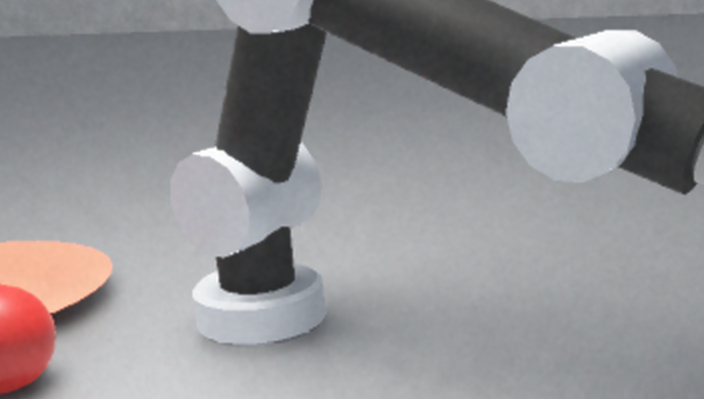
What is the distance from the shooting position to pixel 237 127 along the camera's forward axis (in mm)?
648

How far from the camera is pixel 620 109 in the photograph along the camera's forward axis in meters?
0.482

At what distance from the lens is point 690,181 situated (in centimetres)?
50.2

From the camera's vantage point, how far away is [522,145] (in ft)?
1.713

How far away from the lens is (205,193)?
0.665 meters

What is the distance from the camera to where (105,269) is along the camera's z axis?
2.688 ft
